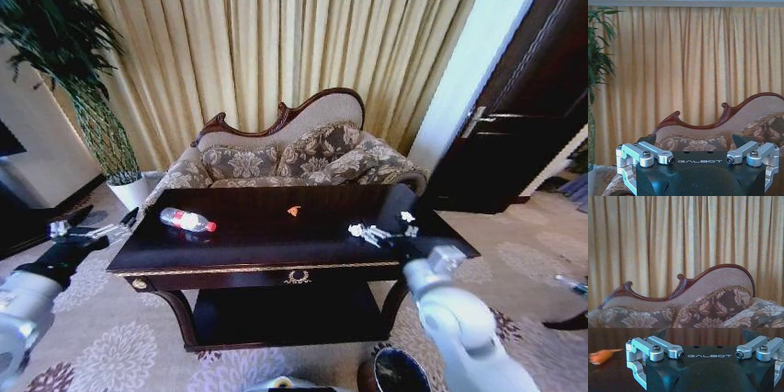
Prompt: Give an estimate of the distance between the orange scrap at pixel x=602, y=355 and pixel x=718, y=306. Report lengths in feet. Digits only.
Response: 3.9

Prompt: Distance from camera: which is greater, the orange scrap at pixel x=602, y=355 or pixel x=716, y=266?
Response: pixel x=716, y=266

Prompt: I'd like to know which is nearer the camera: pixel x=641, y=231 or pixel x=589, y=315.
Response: pixel x=589, y=315

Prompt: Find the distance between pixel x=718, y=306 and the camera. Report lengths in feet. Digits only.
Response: 4.8

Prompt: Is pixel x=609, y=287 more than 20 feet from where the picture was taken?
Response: No

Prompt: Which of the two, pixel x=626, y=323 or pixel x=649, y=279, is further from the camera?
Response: pixel x=649, y=279

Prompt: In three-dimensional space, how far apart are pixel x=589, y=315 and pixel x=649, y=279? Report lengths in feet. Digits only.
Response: 3.0

